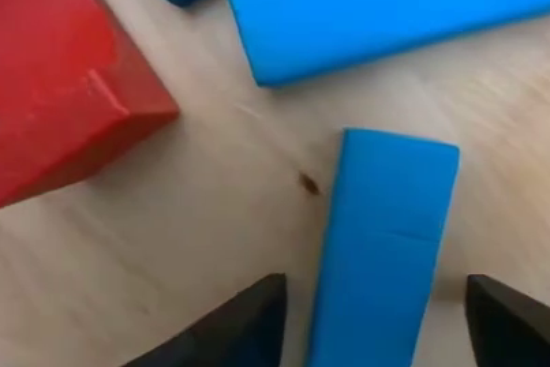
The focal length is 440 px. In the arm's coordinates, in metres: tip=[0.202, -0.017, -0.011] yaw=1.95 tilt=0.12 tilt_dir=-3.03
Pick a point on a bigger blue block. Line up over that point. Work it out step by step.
Bigger blue block: pixel (421, 7)
Spot straight below the gripper: (377, 288)
Offset right in the picture: about 0.005 m
Offset up in the picture: about 0.062 m
Picture right, in the arm's axes = (cos(yaw), sin(yaw)) = (cos(1.95), sin(1.95)) = (-0.370, 0.929)
Picture up, in the arm's axes = (-sin(yaw), cos(yaw)) = (-0.929, -0.370)
Move = offset right * picture right + offset up * picture up = 0.005 * (-0.370, 0.929) + 0.062 * (-0.929, -0.370) = (-0.059, -0.018) m
Target = tip + move = (0.202, -0.017) + (-0.059, -0.018) = (0.143, -0.035) m
Length of the move = sqrt((-0.059)^2 + (-0.018)^2) = 0.062 m
Lined up before moving (within 0.02 m)? 0.062 >= 0.02, so no
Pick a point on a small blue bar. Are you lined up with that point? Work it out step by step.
Small blue bar: pixel (381, 287)
Spot straight below the gripper: (377, 288)
Offset right in the picture: about -0.001 m
Offset up in the picture: about 0.006 m
Picture right, in the arm's axes = (cos(yaw), sin(yaw)) = (cos(1.95), sin(1.95)) = (-0.370, 0.929)
Picture up, in the arm's axes = (-sin(yaw), cos(yaw)) = (-0.929, -0.370)
Move = offset right * picture right + offset up * picture up = -0.001 * (-0.370, 0.929) + 0.006 * (-0.929, -0.370) = (-0.005, -0.003) m
Target = tip + move = (0.202, -0.017) + (-0.005, -0.003) = (0.197, -0.020) m
Length of the move = sqrt((-0.005)^2 + (-0.003)^2) = 0.006 m
Lined up (within 0.02 m)? 0.006 < 0.02, so yes
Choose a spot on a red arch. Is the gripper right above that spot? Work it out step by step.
Red arch: pixel (38, 82)
Spot straight below the gripper: (377, 288)
Offset right in the picture: about -0.065 m
Offset up in the picture: about 0.048 m
Picture right, in the arm's axes = (cos(yaw), sin(yaw)) = (cos(1.95), sin(1.95)) = (-0.370, 0.929)
Picture up, in the arm's axes = (-sin(yaw), cos(yaw)) = (-0.929, -0.370)
Move = offset right * picture right + offset up * picture up = -0.065 * (-0.370, 0.929) + 0.048 * (-0.929, -0.370) = (-0.021, -0.078) m
Target = tip + move = (0.202, -0.017) + (-0.021, -0.078) = (0.181, -0.095) m
Length of the move = sqrt((-0.021)^2 + (-0.078)^2) = 0.081 m
Lined up (within 0.02 m)? 0.081 >= 0.02, so no
